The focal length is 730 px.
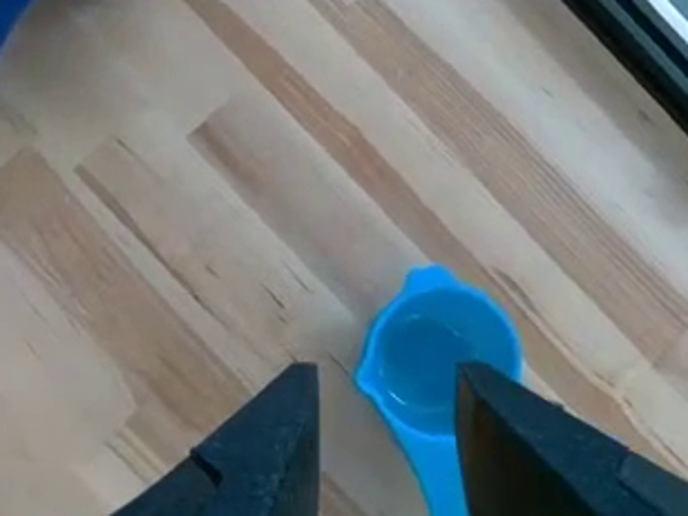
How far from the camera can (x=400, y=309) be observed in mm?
304

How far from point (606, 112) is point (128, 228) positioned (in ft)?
0.777

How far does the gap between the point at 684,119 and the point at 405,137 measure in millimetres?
142

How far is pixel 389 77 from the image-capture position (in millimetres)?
348

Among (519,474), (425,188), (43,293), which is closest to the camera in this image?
(519,474)

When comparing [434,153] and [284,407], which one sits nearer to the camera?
[284,407]

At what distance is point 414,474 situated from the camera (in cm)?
29.9

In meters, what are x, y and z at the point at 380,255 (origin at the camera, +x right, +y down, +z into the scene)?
(0.017, -0.001, 0.339)

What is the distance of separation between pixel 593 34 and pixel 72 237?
0.882 ft

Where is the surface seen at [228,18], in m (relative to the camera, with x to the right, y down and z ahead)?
(-0.054, -0.112, 0.340)

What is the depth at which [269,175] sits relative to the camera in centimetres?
33.5

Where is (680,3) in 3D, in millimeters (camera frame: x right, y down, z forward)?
(610, -463, 1333)

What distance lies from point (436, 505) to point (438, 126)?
0.173 meters

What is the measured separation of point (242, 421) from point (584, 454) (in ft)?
0.121

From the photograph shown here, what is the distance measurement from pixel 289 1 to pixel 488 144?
0.116m

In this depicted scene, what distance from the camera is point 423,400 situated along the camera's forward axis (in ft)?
1.016

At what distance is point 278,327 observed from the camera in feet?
1.077

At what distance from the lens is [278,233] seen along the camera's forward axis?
0.333 m

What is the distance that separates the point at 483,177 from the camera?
1.148ft

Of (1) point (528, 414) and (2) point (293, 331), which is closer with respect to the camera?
(1) point (528, 414)

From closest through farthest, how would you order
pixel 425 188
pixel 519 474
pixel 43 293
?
1. pixel 519 474
2. pixel 43 293
3. pixel 425 188

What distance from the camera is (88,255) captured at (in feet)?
1.046

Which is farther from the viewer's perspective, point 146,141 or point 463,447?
point 146,141
